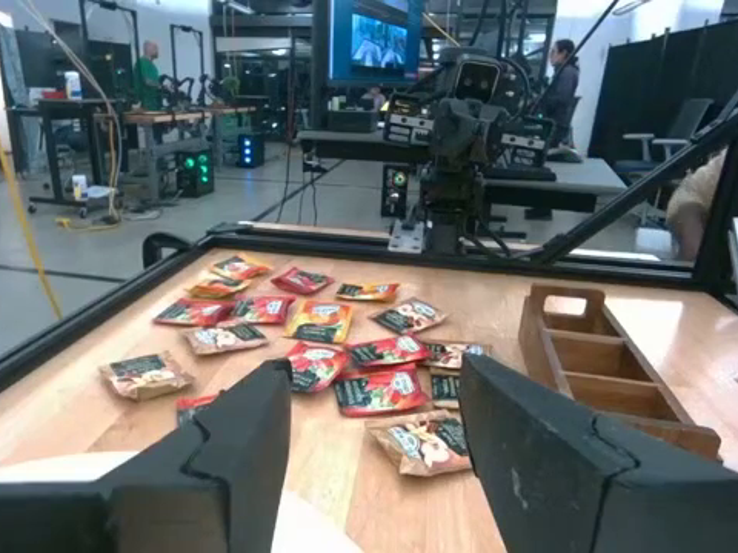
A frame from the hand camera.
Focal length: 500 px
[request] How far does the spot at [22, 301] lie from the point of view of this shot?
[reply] around 2.44 m
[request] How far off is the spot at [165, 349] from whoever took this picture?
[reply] around 0.47 m
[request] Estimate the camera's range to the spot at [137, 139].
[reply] around 4.55 m
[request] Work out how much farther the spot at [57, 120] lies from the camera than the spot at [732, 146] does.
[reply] around 3.43 m
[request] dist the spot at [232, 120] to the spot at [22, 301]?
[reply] around 3.61 m
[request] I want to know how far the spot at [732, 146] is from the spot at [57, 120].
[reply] around 4.82 m
